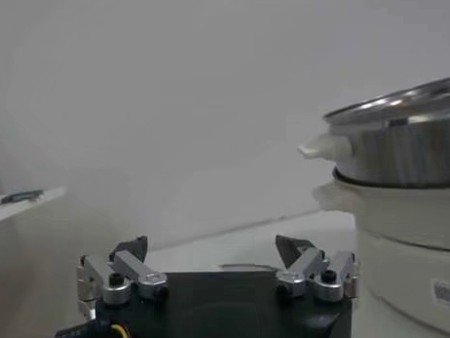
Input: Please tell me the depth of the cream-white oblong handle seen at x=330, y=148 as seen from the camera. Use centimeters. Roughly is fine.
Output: 34 centimeters
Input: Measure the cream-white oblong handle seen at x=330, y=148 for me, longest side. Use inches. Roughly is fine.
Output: 2 inches
